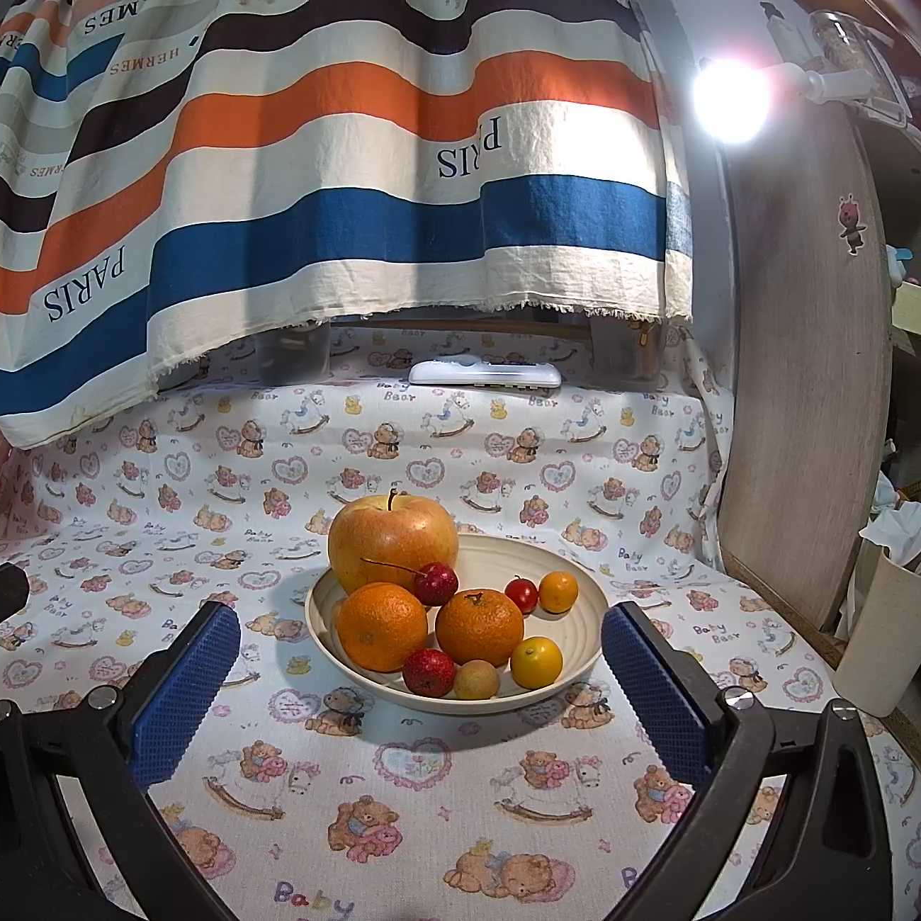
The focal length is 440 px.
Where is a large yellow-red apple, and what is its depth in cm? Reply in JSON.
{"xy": [412, 532], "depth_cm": 25.6}
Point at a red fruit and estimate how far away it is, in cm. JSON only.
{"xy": [428, 669], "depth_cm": 20.4}
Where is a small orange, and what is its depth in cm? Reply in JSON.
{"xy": [380, 621], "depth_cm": 21.8}
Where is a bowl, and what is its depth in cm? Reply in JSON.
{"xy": [487, 561], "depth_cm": 34.5}
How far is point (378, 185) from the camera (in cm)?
31.0
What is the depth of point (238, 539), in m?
0.405
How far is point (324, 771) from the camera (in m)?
0.164
